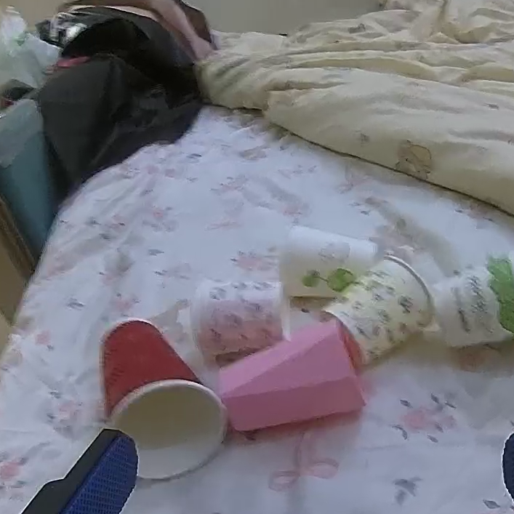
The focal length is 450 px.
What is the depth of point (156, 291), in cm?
47.2
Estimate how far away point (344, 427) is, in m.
0.32
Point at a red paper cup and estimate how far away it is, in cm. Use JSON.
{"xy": [174, 420], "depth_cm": 29.8}
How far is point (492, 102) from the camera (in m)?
0.53
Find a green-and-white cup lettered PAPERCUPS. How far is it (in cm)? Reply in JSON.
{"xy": [492, 302], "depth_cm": 31.0}
